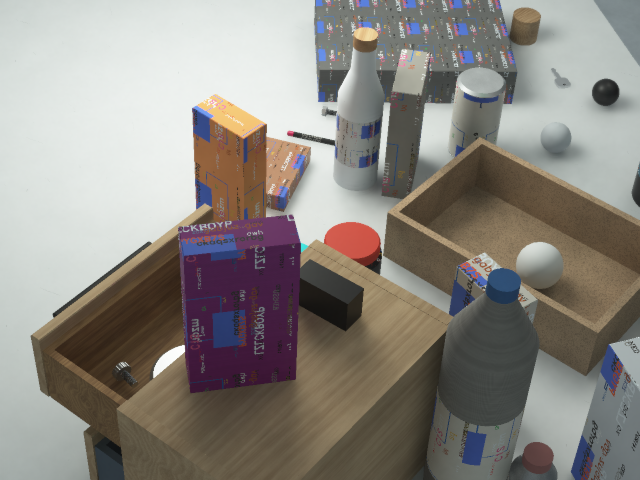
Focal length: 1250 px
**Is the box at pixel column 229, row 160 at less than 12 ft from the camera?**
Yes.

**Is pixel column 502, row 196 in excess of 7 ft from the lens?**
No.

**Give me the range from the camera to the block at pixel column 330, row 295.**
3.9 ft.

